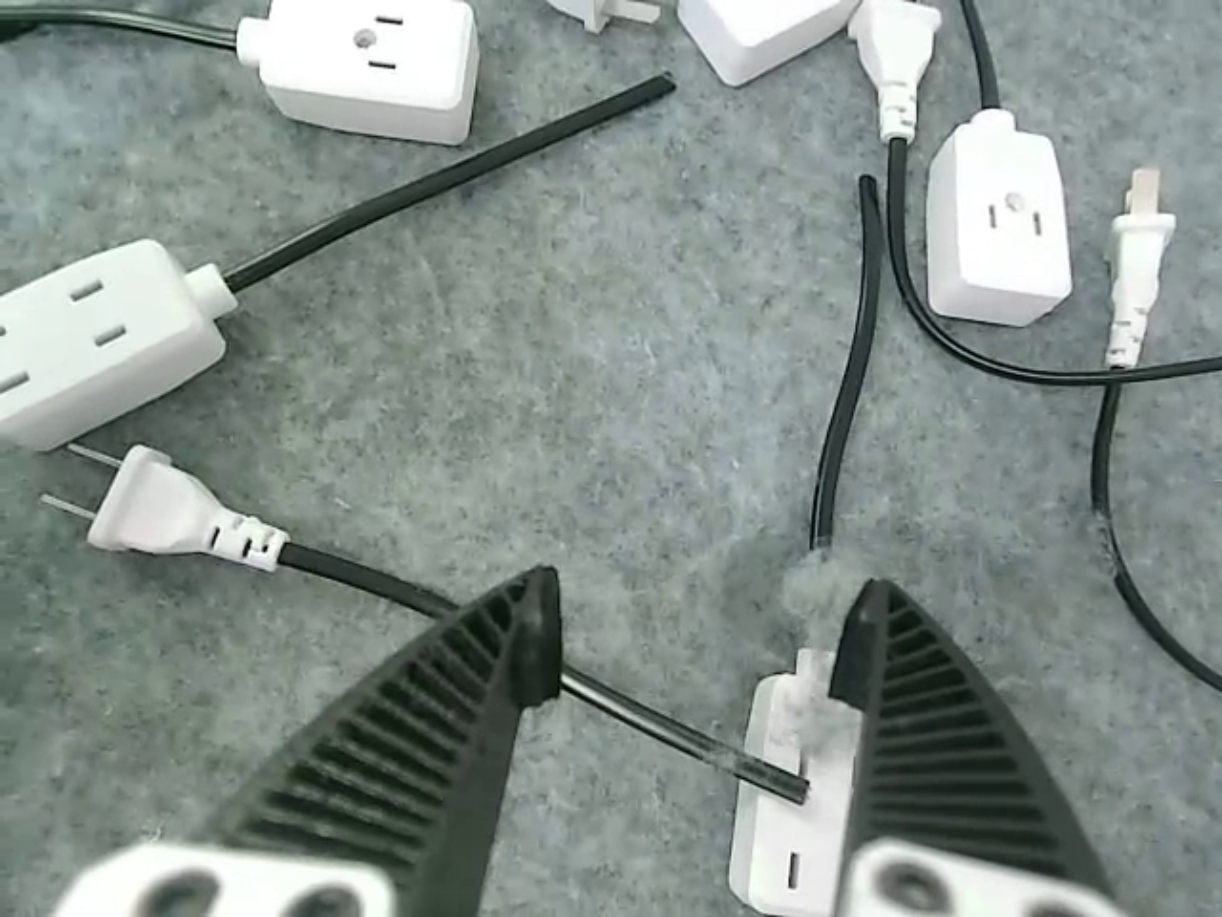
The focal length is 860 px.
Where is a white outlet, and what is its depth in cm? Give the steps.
Location: (384, 67)
Edges: (258, 72), (476, 72)
Size in pixels = 476 - 258 = 218 px
Physical size ~ 5.2 cm
Distance from the camera = focal length * physical size / size in pixels = 860 * 5.2 / 218 = 20.5 cm
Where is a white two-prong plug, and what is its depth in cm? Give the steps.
Location: (159, 511)
Edges: (160, 553), (171, 464)
Size in pixels = sqrt((171 - 160)**2 + (553 - 464)**2) = 90 px
Physical size ~ 2.0 cm
Distance from the camera = focal length * physical size / size in pixels = 860 * 2.0 / 90 = 19.1 cm
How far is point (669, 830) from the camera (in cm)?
19.8
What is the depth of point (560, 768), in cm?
19.9
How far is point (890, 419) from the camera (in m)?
0.225
